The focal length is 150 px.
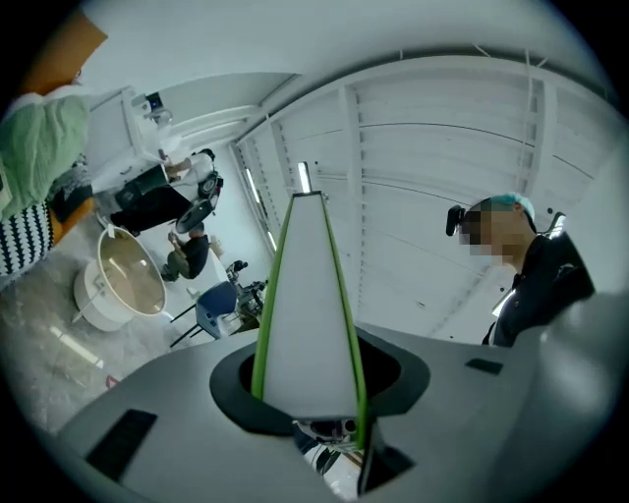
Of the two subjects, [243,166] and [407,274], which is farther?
[243,166]

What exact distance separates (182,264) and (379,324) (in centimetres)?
420.0

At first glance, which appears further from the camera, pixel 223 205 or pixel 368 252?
pixel 223 205

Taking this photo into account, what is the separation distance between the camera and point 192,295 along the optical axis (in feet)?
6.373

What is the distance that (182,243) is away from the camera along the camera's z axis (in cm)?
154.0

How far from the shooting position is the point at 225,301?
153.2cm

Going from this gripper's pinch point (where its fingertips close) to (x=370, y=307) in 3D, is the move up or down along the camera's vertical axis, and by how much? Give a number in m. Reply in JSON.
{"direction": "down", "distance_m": 1.361}

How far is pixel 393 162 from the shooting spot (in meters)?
1.423

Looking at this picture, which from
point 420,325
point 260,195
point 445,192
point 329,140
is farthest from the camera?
point 260,195

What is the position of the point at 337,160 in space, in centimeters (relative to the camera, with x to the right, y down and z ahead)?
(32.8, -133.1, 198.6)

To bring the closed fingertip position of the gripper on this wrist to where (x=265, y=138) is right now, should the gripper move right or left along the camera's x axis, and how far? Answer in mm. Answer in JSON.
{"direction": "left", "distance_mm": 1198}

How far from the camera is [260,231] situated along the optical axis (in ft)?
19.449

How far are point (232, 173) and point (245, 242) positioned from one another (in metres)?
2.684

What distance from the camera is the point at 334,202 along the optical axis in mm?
2544

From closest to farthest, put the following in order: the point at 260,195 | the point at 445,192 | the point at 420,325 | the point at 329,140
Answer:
the point at 445,192
the point at 329,140
the point at 420,325
the point at 260,195

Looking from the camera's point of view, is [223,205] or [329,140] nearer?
[329,140]

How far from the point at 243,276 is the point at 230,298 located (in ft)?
16.693

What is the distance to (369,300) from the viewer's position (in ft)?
10.671

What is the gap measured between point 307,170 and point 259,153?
2.508 metres

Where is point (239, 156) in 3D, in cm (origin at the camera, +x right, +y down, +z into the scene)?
(-275.0, -340.6, 451.2)

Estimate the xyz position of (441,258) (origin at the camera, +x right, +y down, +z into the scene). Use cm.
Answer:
(156.7, 10.4, 151.6)

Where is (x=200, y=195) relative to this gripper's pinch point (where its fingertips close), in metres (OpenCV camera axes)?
(-1.130, -0.595, 1.074)

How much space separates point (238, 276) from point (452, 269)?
22.010 feet

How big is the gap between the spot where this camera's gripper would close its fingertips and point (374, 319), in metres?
4.097

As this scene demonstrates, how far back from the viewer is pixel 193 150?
2.770 meters

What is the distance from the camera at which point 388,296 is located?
2.655 meters

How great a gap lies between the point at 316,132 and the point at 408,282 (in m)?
2.760
